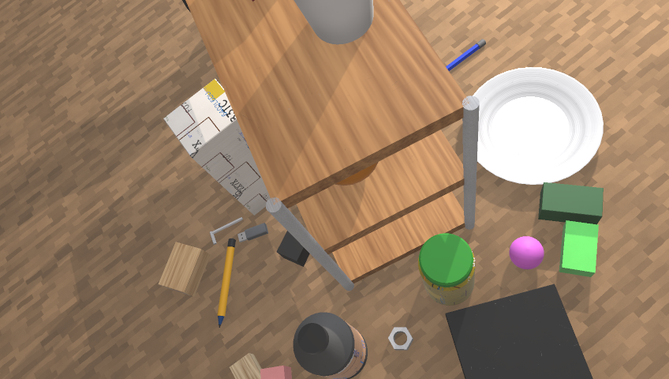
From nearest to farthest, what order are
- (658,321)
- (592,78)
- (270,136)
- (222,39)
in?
1. (270,136)
2. (222,39)
3. (658,321)
4. (592,78)

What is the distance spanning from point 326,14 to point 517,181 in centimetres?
37.6

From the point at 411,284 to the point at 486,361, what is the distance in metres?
0.130

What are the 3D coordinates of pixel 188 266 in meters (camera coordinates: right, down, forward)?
(-0.199, 0.105, 0.735)

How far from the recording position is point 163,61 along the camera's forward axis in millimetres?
926

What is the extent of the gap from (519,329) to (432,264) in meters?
0.136

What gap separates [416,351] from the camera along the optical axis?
65.7 cm

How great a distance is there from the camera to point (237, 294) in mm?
737

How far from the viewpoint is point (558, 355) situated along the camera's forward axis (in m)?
0.595

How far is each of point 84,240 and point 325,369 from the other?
0.467m

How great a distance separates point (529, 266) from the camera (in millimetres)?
639

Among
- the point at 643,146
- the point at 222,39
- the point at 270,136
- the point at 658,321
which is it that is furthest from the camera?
the point at 643,146

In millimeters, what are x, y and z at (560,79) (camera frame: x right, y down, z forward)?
(306, -149, 732)

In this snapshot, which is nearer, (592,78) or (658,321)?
(658,321)

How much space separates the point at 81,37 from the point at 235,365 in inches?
26.83

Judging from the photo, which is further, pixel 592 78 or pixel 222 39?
pixel 592 78

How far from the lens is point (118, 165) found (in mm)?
864

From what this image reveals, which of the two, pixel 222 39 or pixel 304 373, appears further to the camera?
pixel 304 373

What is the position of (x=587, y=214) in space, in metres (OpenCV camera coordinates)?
(0.299, 0.029, 0.638)

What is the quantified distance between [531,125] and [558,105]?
1.82 inches

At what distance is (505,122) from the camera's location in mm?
739

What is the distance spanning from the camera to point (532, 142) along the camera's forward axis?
720 millimetres

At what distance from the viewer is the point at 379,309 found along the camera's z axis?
68.7 cm
